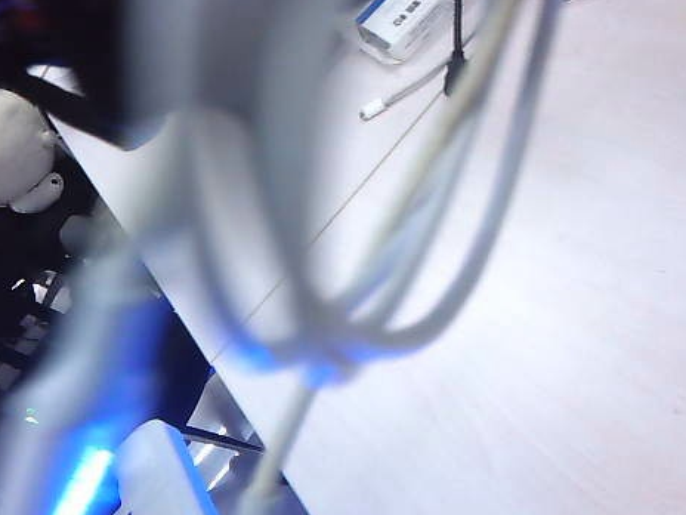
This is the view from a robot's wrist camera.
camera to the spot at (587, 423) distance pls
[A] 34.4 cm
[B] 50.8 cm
A
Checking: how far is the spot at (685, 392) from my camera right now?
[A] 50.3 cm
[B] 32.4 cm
B
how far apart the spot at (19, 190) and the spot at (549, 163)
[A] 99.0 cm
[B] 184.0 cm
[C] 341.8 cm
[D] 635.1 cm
B
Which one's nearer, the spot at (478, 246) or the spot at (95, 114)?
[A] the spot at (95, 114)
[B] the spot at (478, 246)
A
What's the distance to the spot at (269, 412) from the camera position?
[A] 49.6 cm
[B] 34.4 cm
A
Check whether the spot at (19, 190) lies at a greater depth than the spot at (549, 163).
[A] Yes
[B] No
A
